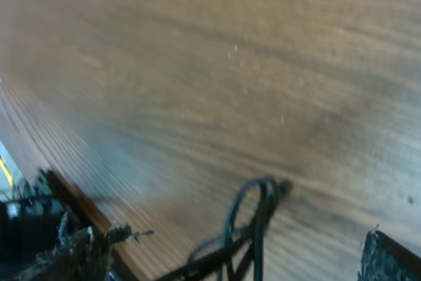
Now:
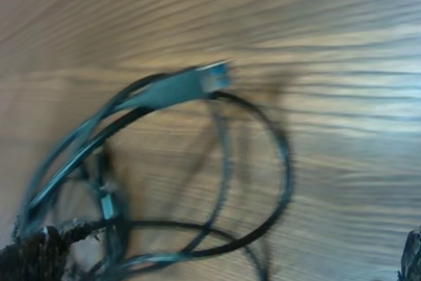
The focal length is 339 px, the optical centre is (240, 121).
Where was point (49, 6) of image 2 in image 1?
out of view
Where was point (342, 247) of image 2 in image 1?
out of view
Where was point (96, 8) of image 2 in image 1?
out of view
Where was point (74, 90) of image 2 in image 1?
out of view
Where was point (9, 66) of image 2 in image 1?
out of view
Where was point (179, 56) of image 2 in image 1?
out of view
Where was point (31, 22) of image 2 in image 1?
out of view
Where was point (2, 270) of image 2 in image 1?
on the gripper
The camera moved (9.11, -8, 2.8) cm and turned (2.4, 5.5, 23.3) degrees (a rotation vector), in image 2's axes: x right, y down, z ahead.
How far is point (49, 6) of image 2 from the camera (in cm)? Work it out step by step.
In image 1: out of view, so can't triangulate
Depth ≈ 34.2 cm
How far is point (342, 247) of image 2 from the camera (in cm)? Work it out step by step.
In image 1: out of view, so can't triangulate
Depth ≈ 18.3 cm
